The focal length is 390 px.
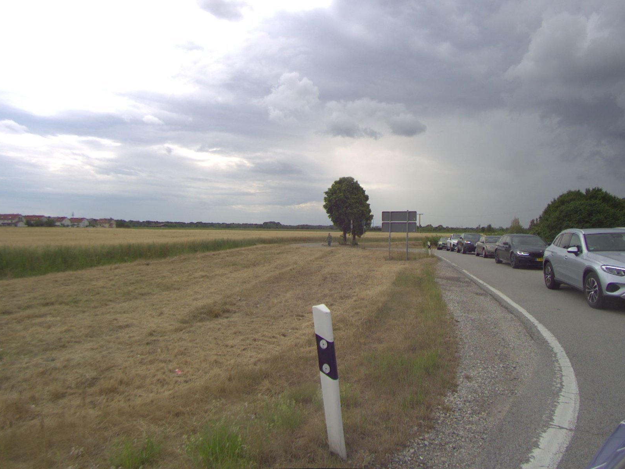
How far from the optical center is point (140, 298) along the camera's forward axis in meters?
9.46

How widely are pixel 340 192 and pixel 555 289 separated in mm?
36946

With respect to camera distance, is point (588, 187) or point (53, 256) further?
point (588, 187)

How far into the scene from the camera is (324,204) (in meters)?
48.2

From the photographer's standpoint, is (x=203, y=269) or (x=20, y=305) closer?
(x=20, y=305)

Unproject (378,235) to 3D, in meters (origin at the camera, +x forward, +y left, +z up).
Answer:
(74.44, -12.78, -0.16)

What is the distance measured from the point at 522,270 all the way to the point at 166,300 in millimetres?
13056

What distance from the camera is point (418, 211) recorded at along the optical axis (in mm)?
23208

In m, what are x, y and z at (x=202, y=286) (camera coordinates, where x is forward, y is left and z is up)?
(11.56, 3.23, -1.47)

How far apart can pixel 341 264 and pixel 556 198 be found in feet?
166

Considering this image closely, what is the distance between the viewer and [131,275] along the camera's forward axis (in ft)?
44.0

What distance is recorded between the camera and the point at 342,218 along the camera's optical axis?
48091mm

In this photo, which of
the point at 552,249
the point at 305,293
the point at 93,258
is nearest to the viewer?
the point at 305,293

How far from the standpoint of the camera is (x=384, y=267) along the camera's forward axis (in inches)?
708

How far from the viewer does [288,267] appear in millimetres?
16778

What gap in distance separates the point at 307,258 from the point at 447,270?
9156mm

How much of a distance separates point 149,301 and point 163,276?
508 cm

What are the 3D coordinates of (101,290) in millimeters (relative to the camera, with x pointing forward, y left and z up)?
(10425, 5582, -1416)

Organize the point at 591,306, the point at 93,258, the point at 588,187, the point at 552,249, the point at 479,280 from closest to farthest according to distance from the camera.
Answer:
the point at 591,306 < the point at 552,249 < the point at 479,280 < the point at 93,258 < the point at 588,187

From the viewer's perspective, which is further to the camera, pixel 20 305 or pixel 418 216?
pixel 418 216

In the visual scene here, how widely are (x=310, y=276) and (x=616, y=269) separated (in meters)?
8.69

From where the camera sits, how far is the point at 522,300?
8.56 meters

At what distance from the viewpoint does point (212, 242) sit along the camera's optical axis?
103 feet
